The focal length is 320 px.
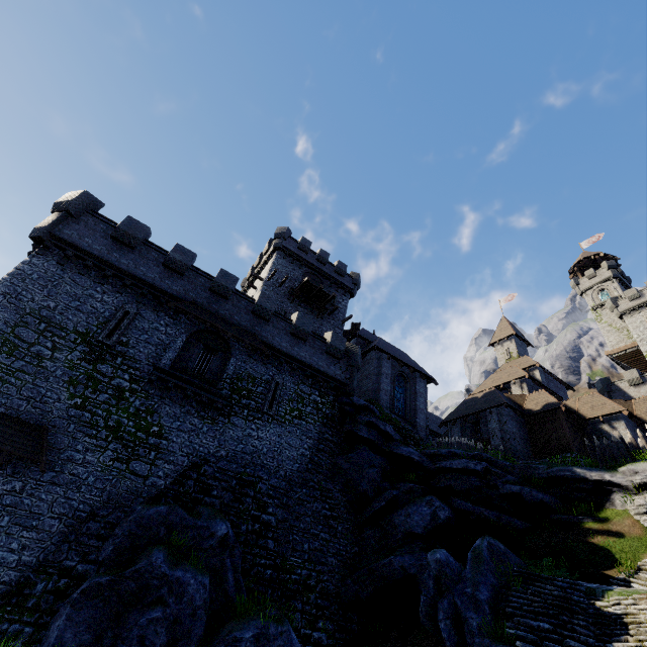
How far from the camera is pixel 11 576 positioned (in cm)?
1117

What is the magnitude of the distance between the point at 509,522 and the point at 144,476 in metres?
18.8

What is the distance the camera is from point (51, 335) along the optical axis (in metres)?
15.1

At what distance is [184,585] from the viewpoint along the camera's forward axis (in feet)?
34.5

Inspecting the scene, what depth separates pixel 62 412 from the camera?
14008 millimetres

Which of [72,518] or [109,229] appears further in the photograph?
[109,229]

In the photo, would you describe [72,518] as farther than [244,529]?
No

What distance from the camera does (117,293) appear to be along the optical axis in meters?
17.7

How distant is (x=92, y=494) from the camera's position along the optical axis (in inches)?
523

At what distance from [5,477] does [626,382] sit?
55500 mm

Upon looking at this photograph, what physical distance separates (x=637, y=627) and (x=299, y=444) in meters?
14.6

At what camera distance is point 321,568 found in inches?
630

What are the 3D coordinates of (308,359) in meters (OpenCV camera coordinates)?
(-1.01, 2.48, 22.34)

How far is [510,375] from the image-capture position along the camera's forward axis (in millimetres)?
36312

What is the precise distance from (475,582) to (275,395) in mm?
12791

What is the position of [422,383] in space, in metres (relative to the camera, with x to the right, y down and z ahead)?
(8.54, 5.21, 28.03)

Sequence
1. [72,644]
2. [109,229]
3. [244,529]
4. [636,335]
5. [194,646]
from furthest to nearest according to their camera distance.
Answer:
[636,335], [109,229], [244,529], [194,646], [72,644]

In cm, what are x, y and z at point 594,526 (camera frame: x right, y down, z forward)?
(1404, 1049, 1673)

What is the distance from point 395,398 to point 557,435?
13.5 metres

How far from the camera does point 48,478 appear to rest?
1280 cm

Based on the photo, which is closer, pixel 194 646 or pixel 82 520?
pixel 194 646

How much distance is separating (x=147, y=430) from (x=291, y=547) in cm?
907

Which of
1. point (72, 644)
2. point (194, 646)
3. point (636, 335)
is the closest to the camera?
point (72, 644)
